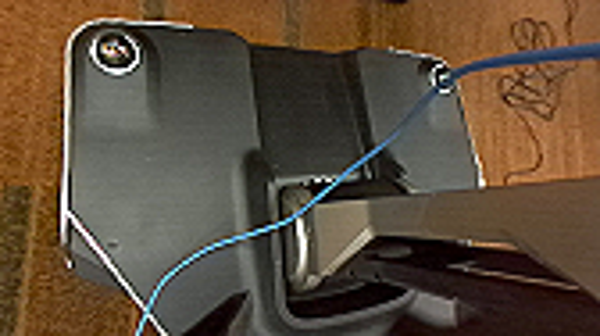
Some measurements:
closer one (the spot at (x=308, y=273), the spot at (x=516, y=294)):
the spot at (x=516, y=294)
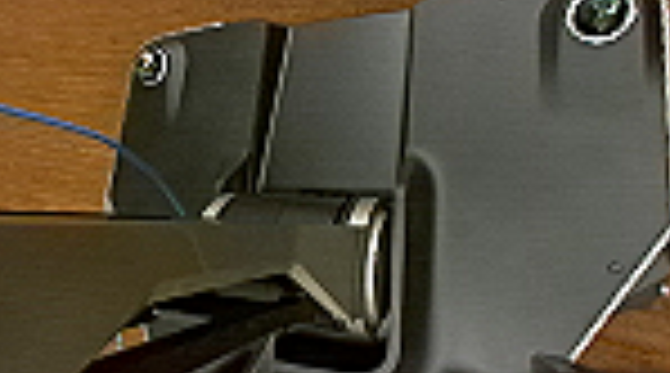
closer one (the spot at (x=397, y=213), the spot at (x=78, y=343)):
the spot at (x=78, y=343)
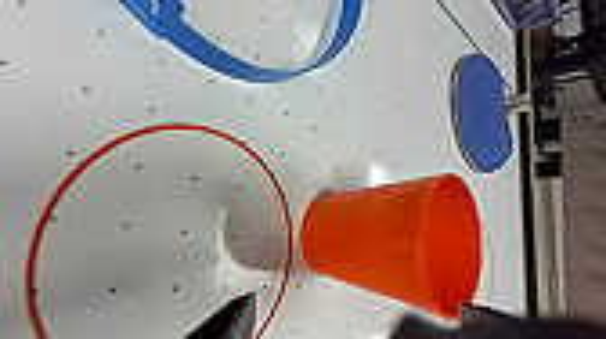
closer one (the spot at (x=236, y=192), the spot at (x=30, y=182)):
the spot at (x=30, y=182)
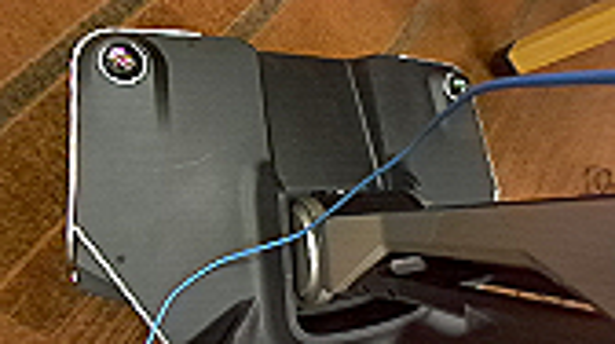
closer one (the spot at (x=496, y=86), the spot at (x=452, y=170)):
the spot at (x=496, y=86)
